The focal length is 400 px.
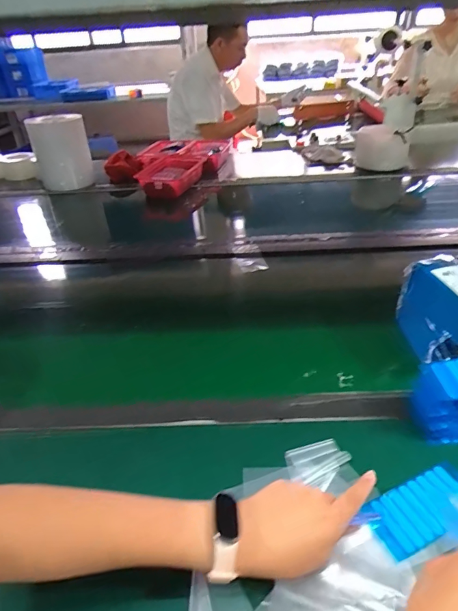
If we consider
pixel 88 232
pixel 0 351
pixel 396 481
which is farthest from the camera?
pixel 88 232

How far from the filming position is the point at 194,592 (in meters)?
0.34

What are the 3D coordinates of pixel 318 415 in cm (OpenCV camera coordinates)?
(11.1, 13.6, 48.9)

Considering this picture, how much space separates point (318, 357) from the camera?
0.71 metres

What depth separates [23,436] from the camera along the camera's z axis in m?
0.48

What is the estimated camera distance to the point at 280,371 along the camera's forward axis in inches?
28.50

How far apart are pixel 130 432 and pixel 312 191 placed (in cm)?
107.4

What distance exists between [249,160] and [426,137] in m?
0.71

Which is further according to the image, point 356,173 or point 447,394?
point 356,173

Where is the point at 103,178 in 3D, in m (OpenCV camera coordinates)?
(-0.408, -0.414, 1.287)

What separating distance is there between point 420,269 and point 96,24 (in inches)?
37.70

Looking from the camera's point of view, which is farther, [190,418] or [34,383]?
[34,383]

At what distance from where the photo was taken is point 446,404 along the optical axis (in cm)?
42.3

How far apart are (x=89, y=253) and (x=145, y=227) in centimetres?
35.4

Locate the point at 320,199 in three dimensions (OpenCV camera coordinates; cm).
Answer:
(31.0, -35.8, 134.4)

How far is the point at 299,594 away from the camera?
33.7cm

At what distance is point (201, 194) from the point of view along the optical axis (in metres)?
1.27

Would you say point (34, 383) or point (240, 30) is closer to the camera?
point (34, 383)

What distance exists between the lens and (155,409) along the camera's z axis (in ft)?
1.66

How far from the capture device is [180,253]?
0.88 m

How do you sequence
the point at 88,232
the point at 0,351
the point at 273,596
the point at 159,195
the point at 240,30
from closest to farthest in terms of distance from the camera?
the point at 273,596, the point at 0,351, the point at 159,195, the point at 88,232, the point at 240,30

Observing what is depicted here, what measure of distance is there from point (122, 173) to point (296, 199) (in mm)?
588

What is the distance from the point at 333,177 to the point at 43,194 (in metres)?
0.93
